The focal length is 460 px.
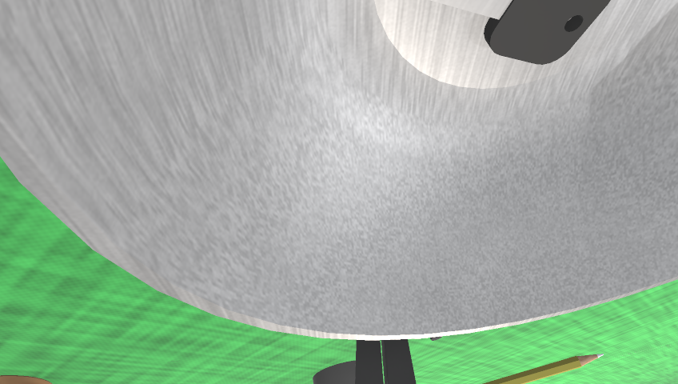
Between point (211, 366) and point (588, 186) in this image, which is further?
point (211, 366)

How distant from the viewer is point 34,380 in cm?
20.8

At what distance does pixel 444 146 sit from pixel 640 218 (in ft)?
0.192

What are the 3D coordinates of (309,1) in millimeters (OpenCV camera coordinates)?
(-5, -35, 83)

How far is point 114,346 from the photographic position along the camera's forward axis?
0.200 metres

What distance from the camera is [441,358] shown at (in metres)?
0.322

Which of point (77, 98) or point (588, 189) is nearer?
point (77, 98)

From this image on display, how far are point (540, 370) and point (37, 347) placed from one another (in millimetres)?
385

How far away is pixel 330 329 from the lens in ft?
0.343

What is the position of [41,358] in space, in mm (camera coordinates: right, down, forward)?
(-127, 72, 195)

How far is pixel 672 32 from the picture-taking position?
0.358 feet

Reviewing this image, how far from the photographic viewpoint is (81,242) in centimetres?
13.7

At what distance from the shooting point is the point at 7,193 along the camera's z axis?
0.115 m

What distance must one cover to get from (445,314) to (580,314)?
231mm

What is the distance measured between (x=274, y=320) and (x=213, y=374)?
0.187 metres

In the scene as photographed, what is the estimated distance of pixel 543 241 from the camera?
5.08 inches

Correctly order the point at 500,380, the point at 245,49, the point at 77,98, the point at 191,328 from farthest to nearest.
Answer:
the point at 500,380, the point at 191,328, the point at 245,49, the point at 77,98
